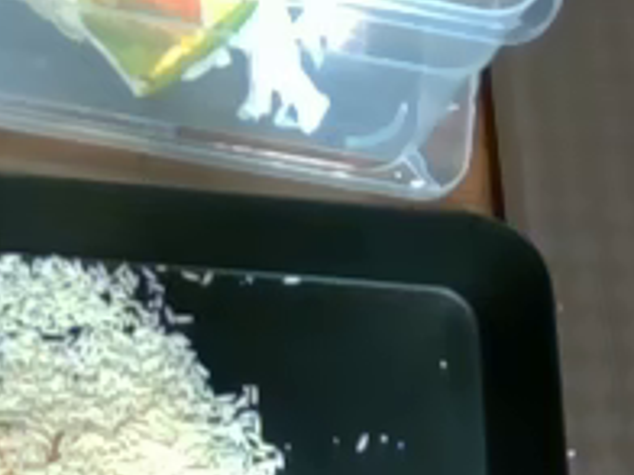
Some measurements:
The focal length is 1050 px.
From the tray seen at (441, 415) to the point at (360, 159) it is 10 cm.
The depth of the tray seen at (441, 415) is 37 cm.
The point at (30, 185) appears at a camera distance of 34 cm.
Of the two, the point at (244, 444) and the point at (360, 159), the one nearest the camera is the point at (244, 444).
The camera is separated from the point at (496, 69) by 44 cm.
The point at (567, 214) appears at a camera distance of 42 cm.
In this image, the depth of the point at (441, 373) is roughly 38 cm.
